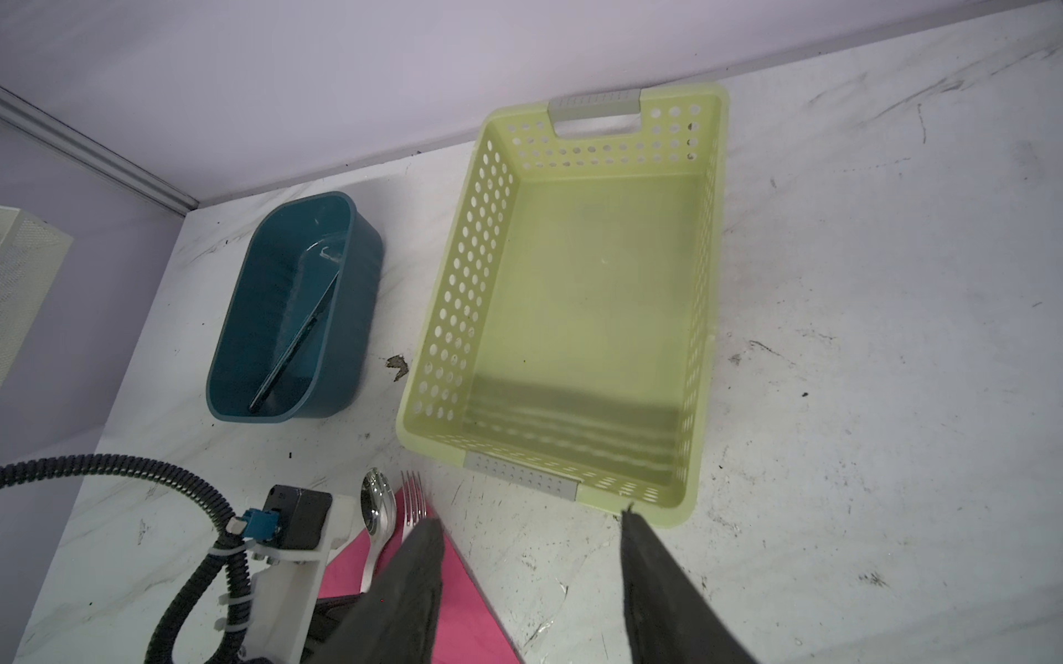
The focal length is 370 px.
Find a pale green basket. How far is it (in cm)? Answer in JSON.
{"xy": [460, 275], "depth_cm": 33.5}
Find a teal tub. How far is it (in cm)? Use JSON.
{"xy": [230, 356], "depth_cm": 42.6}
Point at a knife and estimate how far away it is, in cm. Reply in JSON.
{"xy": [299, 339], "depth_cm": 45.1}
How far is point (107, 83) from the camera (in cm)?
48.3
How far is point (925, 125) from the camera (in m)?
0.299
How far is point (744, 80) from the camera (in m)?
0.368
